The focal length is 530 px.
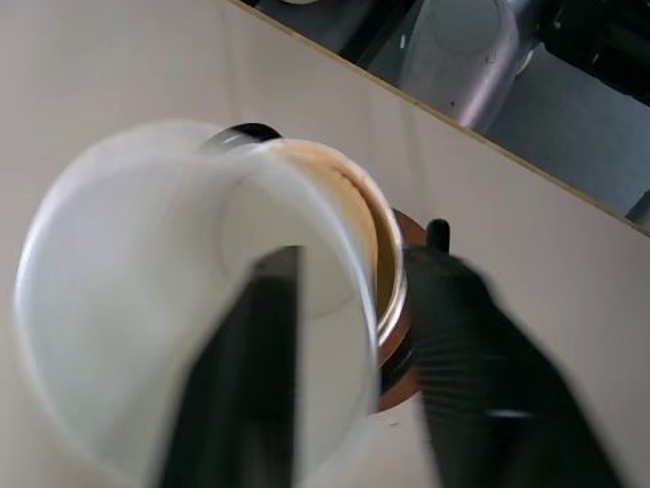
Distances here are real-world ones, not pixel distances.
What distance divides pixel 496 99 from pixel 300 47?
20.9 centimetres

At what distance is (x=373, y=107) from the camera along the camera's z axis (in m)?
0.28

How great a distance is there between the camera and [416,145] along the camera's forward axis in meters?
0.27

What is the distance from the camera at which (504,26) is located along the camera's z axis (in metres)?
0.39

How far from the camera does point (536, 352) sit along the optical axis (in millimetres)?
77

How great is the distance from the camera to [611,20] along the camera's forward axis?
34.9 cm

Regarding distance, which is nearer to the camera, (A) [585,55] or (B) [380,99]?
(B) [380,99]

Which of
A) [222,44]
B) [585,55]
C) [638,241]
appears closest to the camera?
[638,241]

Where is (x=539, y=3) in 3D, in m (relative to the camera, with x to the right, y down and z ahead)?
(0.157, -0.177, 0.384)

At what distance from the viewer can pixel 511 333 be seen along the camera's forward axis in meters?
0.08

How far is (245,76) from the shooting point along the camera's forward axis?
0.29 metres

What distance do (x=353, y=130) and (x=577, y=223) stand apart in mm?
118

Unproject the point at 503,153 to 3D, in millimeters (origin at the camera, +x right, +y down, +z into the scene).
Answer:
(89, -46, 264)

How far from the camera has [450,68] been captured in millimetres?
440

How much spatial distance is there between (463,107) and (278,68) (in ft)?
0.67

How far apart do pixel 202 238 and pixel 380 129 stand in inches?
5.89

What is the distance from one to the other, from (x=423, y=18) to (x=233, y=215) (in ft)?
1.12

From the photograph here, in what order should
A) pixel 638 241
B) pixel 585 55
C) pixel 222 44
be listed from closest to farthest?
pixel 638 241 → pixel 222 44 → pixel 585 55

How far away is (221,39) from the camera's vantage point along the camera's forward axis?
303 millimetres

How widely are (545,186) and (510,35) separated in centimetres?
19.2

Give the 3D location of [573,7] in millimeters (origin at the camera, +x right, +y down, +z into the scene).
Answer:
(170, -163, 359)

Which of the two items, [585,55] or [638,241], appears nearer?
[638,241]
